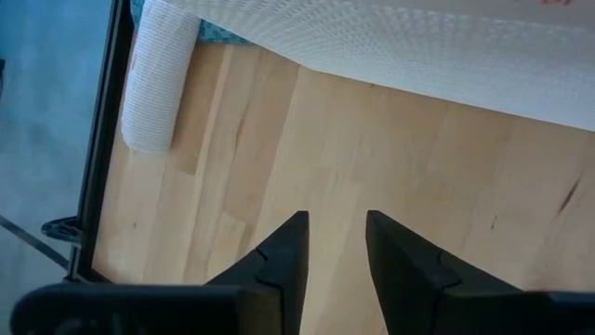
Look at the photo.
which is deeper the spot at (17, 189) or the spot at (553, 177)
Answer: spot at (17, 189)
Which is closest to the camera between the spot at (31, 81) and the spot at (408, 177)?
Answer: spot at (408, 177)
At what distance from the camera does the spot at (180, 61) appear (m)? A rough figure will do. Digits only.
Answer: 0.32
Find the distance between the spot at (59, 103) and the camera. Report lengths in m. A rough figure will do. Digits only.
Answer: 1.93
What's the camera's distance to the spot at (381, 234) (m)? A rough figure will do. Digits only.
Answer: 0.08
